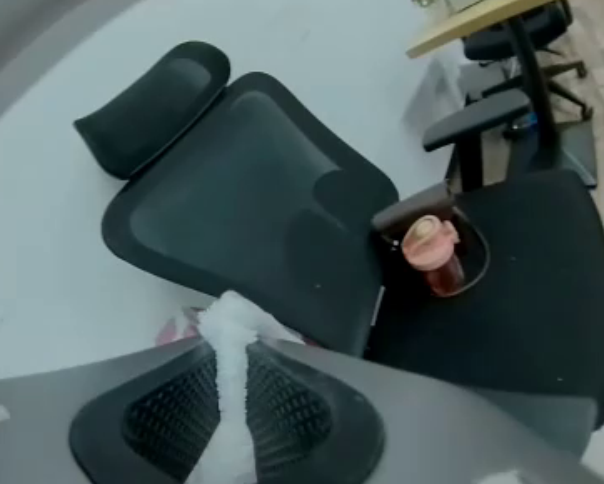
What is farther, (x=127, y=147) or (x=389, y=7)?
(x=389, y=7)

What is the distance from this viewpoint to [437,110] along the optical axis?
1.150m

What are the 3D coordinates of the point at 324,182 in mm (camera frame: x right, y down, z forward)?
(50, -125, 537)

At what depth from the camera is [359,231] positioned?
1.787 feet

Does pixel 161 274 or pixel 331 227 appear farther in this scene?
pixel 331 227

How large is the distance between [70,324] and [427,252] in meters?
0.723

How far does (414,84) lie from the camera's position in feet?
3.349

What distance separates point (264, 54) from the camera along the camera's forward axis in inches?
23.15

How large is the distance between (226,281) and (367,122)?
0.745 meters

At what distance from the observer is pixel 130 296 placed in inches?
18.15

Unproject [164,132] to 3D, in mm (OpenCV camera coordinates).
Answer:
(-241, -198, 379)

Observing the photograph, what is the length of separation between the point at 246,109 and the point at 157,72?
0.207 m

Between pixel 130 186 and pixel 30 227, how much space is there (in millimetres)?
272

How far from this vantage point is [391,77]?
917mm

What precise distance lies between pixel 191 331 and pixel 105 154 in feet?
1.062

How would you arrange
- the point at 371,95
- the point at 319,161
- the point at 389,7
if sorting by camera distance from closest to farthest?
1. the point at 319,161
2. the point at 371,95
3. the point at 389,7

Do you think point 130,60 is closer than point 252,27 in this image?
Yes

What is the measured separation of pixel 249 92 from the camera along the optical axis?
50.1 cm

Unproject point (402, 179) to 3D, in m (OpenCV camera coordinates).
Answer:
(0.396, -0.232, 0.968)

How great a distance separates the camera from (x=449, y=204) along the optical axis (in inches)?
17.09

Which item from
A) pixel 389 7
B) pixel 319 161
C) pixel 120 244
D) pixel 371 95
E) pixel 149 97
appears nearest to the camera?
pixel 120 244

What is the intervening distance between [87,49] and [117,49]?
7.2 centimetres

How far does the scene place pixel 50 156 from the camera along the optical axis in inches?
12.90
